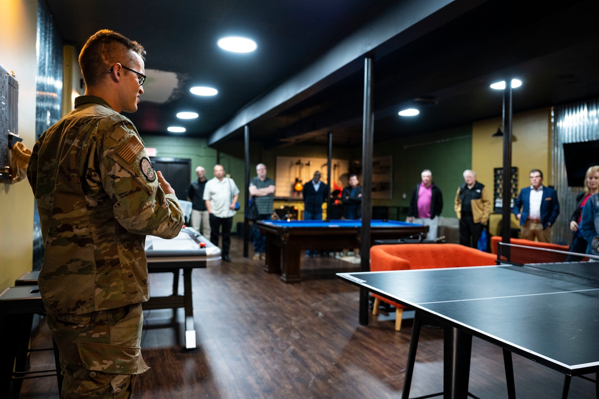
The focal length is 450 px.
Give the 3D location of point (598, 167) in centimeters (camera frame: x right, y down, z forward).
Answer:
(295, -31, 431)

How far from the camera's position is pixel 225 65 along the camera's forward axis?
5.65 meters

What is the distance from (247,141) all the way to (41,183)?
6913 millimetres

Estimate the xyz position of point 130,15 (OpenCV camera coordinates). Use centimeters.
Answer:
(-155, -169, 415)

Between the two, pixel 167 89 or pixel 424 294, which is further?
pixel 167 89

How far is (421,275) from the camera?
2405 mm

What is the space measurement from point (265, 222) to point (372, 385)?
13.5 feet

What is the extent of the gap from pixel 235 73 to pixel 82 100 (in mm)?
4664

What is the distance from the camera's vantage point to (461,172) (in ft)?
32.4

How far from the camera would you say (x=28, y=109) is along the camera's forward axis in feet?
10.3

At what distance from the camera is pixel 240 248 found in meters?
9.59

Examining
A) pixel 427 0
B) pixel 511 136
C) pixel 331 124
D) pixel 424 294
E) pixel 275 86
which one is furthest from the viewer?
pixel 331 124

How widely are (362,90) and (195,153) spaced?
24.3 feet

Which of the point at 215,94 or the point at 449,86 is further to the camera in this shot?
the point at 215,94

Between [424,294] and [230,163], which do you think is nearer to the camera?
[424,294]

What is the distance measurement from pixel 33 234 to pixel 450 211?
338 inches

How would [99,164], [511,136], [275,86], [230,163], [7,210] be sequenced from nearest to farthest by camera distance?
[99,164] < [7,210] < [511,136] < [275,86] < [230,163]

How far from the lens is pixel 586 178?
464 cm

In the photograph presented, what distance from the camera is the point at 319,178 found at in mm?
8203

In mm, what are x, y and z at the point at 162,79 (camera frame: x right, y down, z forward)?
(-1964, -1726, 6449)

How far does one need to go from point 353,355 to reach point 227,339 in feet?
3.37

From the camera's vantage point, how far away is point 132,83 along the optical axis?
5.43ft

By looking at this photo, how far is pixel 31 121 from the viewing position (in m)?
3.24
